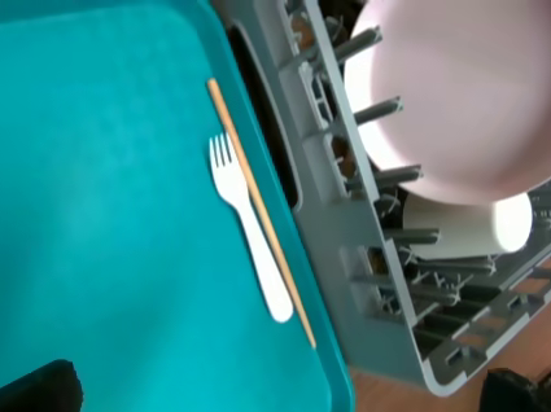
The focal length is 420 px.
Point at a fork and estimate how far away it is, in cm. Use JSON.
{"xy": [230, 179], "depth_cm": 33.0}
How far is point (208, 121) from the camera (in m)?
0.326
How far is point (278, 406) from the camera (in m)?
0.356
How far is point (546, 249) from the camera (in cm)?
45.1
